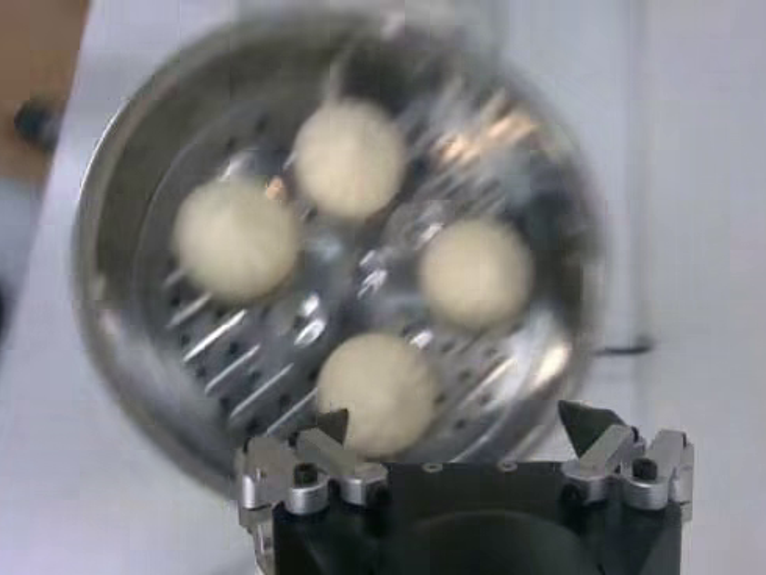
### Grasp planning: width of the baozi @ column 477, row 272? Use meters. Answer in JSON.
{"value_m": 0.073}

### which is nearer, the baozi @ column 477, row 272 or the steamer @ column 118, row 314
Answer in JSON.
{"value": "steamer"}

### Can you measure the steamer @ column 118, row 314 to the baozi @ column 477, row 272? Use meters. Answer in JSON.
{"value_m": 0.209}

